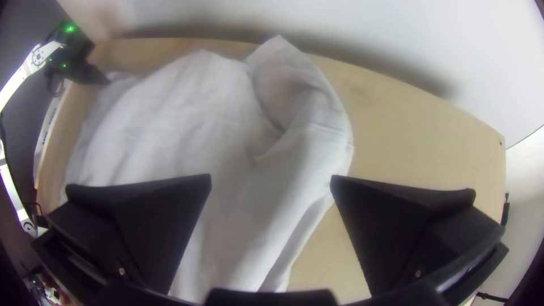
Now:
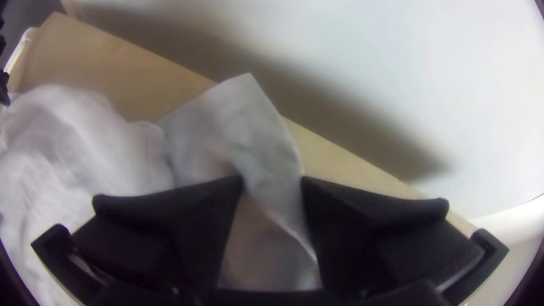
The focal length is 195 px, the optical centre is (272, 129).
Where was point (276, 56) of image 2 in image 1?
[296, 31]
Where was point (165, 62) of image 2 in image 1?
[231, 42]
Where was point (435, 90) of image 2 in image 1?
[401, 21]
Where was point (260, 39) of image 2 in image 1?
[283, 23]
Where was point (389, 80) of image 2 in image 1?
[368, 24]
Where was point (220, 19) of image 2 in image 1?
[253, 17]
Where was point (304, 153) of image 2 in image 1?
[315, 65]
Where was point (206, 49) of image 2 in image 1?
[248, 39]
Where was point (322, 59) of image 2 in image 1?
[324, 25]
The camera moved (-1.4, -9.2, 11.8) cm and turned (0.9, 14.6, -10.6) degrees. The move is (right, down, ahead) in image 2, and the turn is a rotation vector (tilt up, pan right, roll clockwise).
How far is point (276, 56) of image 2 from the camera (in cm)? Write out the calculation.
Match in image 1: (296, 31)
Lens distortion: too large to triangulate
Depth by eye ≈ 25.2 cm
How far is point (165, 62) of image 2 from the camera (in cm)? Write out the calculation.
Match in image 1: (231, 42)
Lens distortion: too large to triangulate
Depth by eye ≈ 15.0 cm
